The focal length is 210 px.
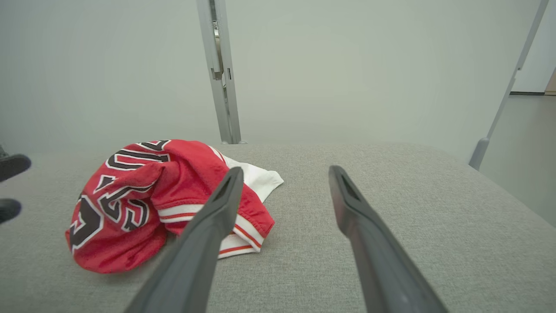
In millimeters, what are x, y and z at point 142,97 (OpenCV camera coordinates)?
(-488, -211, 761)

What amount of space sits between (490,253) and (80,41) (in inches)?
43.94

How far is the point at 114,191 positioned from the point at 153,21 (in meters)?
0.688

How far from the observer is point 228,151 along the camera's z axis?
1.517 feet

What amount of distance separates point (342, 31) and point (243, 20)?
309 millimetres

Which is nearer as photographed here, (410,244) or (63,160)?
(410,244)

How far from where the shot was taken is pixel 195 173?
0.234 meters

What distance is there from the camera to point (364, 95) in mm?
740

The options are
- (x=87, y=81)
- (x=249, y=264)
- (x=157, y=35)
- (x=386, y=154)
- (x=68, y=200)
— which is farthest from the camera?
(x=87, y=81)

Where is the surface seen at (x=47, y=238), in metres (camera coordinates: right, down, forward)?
(-0.295, 0.105, 0.258)

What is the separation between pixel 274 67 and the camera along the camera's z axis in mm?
705

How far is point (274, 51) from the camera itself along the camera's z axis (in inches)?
26.89

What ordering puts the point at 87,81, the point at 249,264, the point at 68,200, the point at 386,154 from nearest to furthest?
the point at 249,264 < the point at 68,200 < the point at 386,154 < the point at 87,81

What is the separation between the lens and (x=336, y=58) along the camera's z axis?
2.253 feet

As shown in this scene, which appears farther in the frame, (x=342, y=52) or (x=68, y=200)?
(x=342, y=52)

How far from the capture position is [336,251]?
0.777 feet

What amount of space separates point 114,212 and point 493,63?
1.059 meters

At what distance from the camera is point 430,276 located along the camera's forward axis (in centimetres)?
20.9

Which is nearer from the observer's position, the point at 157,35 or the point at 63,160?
the point at 63,160

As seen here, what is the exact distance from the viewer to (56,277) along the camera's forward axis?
21.5 centimetres

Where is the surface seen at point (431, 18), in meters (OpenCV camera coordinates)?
(0.468, -0.420, 0.626)

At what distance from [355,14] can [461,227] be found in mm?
633

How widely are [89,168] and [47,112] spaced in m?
0.691
